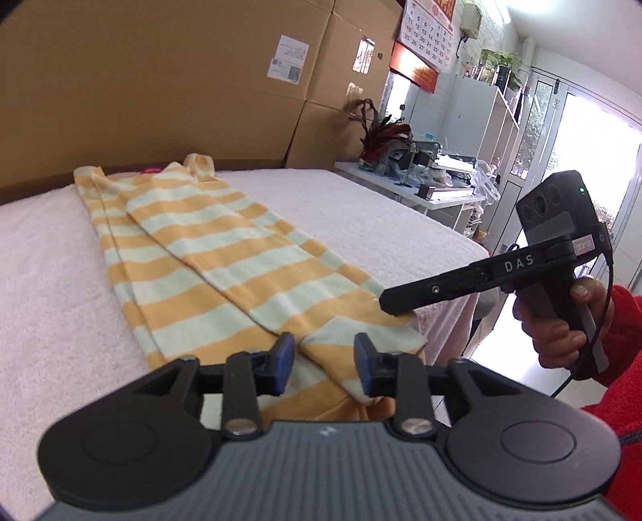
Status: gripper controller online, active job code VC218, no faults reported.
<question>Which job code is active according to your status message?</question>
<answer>The active job code is VC218.</answer>
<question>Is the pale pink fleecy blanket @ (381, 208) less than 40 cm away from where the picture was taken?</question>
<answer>no</answer>
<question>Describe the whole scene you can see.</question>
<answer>A folded yellow-and-white striped cloth item lies on a pale, fuzzy covering, with large brown boxes behind it and black gripper jaws in the foreground. On the right, a hand with a red sleeve holds a black device marked DAS. Further back there is a cluttered desk with a reddish plant, a calendar on the wall, shelves and bright glass doors.</answer>
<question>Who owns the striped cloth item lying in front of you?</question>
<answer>I can't tell from the photo who owns it.</answer>
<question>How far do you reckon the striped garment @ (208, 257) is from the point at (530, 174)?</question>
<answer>237.2 cm</answer>
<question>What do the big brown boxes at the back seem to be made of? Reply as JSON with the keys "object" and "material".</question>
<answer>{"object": "big brown boxes", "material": "cardboard"}</answer>
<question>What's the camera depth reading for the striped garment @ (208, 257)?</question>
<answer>23.3 cm</answer>
